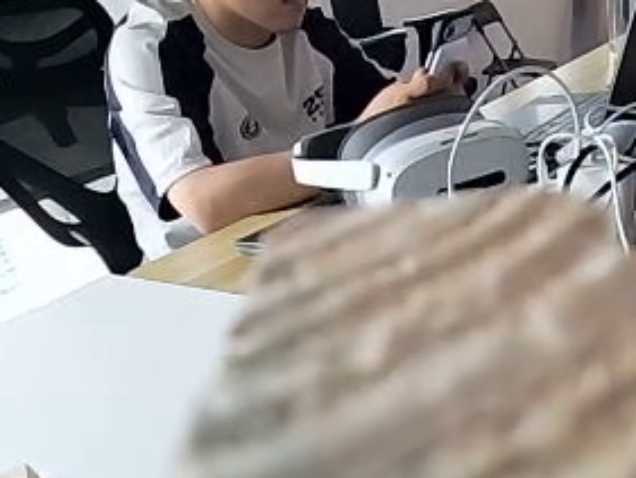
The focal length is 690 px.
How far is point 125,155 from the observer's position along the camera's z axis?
3.598 feet

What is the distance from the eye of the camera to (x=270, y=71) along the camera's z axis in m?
1.159

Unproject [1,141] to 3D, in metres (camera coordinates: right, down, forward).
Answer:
(-0.606, -0.175, 1.520)

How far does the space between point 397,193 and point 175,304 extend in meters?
0.238

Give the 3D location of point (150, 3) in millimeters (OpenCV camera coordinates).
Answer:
(-227, -322, 1102)

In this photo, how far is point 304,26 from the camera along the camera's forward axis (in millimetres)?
1221

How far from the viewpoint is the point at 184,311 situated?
665 mm

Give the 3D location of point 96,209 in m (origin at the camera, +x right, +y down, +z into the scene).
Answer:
(-0.426, -0.048, 1.470)

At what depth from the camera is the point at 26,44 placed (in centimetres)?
159.3

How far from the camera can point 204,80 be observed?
1.101 m

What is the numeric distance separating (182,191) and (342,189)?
1.125ft

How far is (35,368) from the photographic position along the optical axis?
62.1 centimetres

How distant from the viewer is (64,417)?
1.720 ft

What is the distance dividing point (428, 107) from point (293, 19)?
18.97 inches

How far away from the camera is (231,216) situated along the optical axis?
0.955 meters
